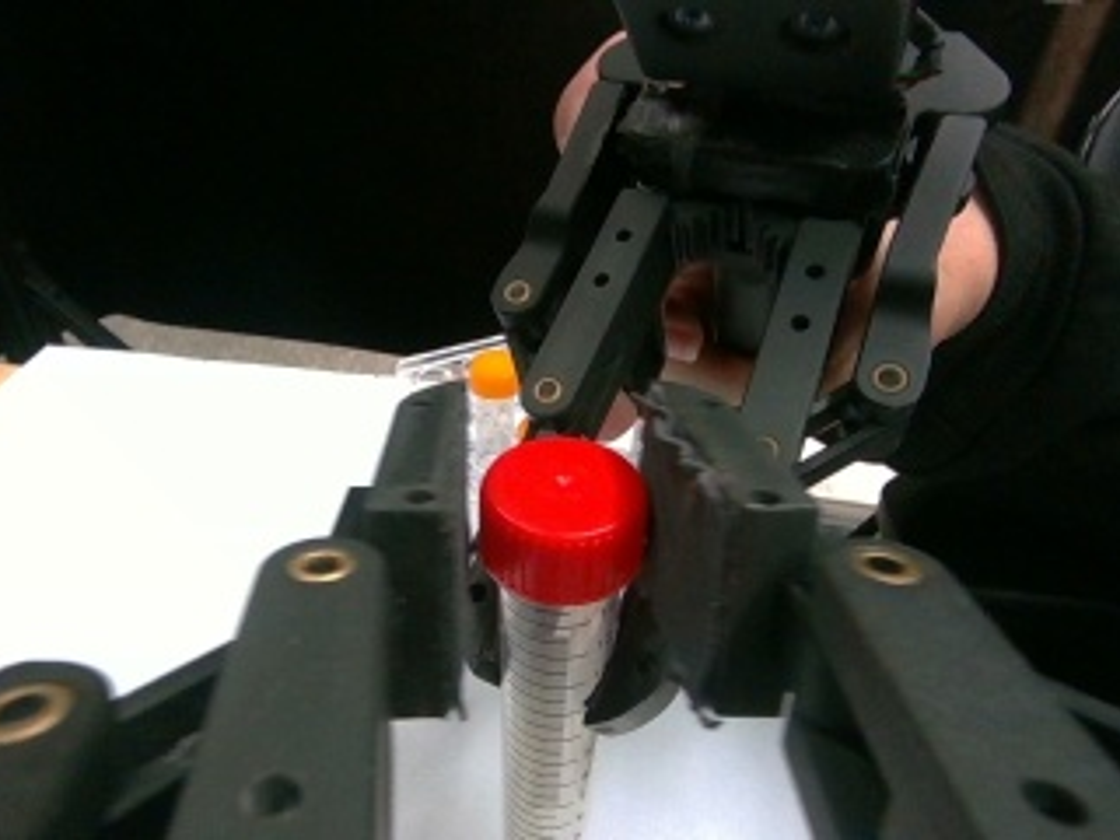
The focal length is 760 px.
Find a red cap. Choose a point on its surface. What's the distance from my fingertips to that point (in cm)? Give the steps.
Where the fingertips would meet: pixel (550, 471), depth ≈ 11.4 cm
Red cap: pixel (561, 540), depth ≈ 8.3 cm
Ahead = object depth − fingertip depth = 8.3 − 11.4 = -3.1 cm
Right of the fingertips ≈ -0.1 cm
Down from the fingertips ≈ 0.6 cm
Distance = √(ahead² + right² + down²) = √((-3.1)² + (-0.1)² + 0.6²) = 3.2 cm
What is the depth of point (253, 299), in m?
1.272
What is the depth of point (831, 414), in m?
0.123
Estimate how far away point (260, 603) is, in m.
0.062
